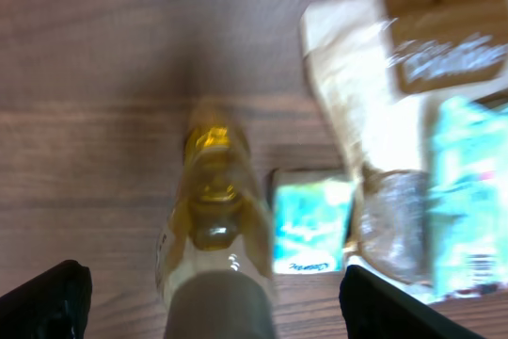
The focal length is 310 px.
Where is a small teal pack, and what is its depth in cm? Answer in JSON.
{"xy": [312, 193], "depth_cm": 19.8}
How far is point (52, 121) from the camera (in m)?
0.213
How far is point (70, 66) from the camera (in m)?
0.201
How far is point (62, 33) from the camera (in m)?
0.194
